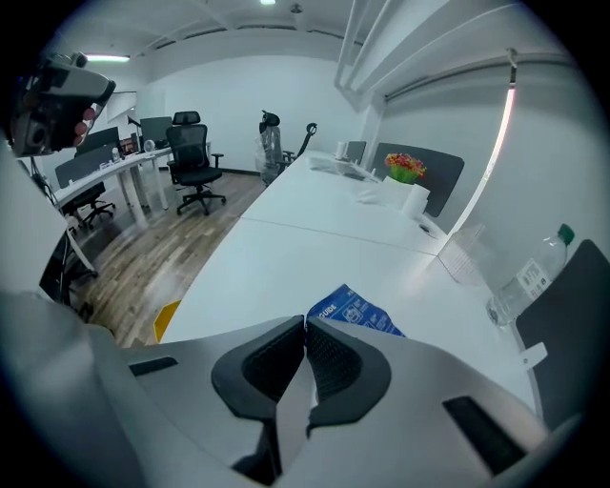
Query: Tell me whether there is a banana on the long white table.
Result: No, there isn't one.
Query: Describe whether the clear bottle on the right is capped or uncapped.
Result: The clear bottle is capped.
Query: In this picture, how far from the camera is point column 423, row 211? Reply in plain English.
Result: Measured from the camera, point column 423, row 211 is 46.4 cm away.
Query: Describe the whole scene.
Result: This is a wide fisheye view of an office with white walls and a wood-look floor, seen from above a gripper with black fingertips. A long white table holds a blue printed packet, a clear bottle with a green cap, and red flowers in a green pot. Black office chairs and another desk with monitors are in the background.
Query: Depth reading at the point seen at column 287, row 253? Reply in plain English.
Result: Relative to the camera, the point seen at column 287, row 253 sits at a depth of 18.6 cm.
Query: What is the distance between point column 189, row 279 and the point seen at column 287, row 253, measured point to point? Reply in plain English.
Result: In the real scene, point column 189, row 279 and the point seen at column 287, row 253 are separated by 111.1 cm, point to point.
